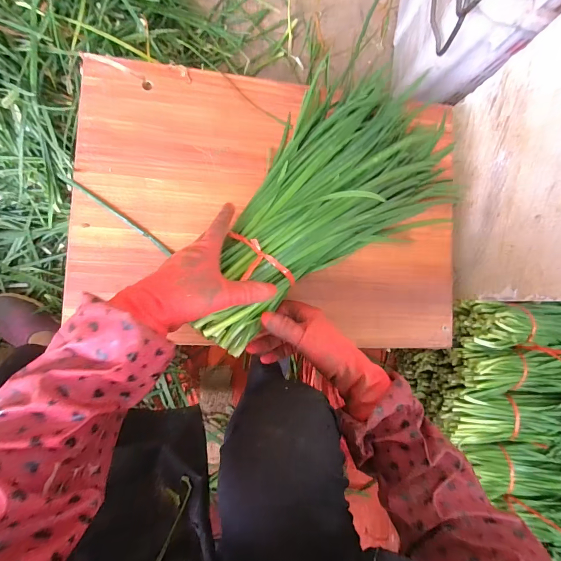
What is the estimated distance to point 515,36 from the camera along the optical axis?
1.737ft

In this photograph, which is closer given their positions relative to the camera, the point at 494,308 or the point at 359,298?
the point at 359,298

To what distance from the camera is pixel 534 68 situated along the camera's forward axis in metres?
0.46

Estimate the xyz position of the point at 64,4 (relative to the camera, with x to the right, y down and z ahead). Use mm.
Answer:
(-366, -467, 548)

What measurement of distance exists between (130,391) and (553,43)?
66.3 cm

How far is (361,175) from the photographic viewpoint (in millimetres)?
403

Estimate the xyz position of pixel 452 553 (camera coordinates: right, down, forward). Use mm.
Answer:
(151, 240, 285)

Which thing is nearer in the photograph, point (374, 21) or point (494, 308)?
point (494, 308)

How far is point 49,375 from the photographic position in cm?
22.8

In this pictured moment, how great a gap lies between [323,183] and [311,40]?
2.034 ft

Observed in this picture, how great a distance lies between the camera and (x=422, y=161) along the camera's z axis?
49.2 cm

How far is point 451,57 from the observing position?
0.59 metres

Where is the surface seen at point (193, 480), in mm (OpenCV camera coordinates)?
(-120, 275, 444)

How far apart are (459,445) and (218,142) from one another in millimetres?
622

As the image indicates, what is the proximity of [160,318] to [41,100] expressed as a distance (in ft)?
1.57

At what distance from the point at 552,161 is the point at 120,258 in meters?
0.59

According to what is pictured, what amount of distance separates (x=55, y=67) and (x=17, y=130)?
4.72 inches

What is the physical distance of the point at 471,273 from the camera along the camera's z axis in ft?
1.92

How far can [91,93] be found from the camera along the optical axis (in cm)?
42.7

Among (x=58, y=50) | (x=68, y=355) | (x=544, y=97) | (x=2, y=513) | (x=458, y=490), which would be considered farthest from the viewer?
(x=58, y=50)

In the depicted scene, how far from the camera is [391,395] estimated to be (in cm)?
33.2

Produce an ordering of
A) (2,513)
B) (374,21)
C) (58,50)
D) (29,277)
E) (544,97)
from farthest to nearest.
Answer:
1. (374,21)
2. (29,277)
3. (58,50)
4. (544,97)
5. (2,513)
